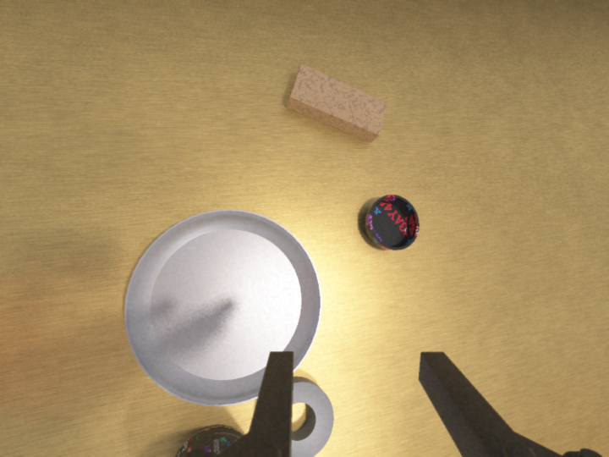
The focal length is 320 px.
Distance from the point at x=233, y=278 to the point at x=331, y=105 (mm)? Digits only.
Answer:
210
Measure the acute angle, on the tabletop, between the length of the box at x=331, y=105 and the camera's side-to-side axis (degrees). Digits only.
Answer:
16
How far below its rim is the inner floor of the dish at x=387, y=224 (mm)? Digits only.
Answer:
16
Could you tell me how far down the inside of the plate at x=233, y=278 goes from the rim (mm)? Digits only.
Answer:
15
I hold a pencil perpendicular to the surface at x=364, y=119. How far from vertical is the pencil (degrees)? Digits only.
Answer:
0
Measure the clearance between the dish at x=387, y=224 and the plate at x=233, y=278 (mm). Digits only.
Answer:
73
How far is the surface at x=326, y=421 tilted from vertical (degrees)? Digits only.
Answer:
90
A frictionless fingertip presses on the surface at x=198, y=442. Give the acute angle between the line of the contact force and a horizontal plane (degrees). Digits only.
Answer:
0
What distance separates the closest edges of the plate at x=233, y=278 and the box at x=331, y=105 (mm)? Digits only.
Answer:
130
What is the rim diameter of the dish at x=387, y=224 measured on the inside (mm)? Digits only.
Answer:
56
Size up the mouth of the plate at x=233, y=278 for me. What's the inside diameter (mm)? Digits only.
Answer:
171
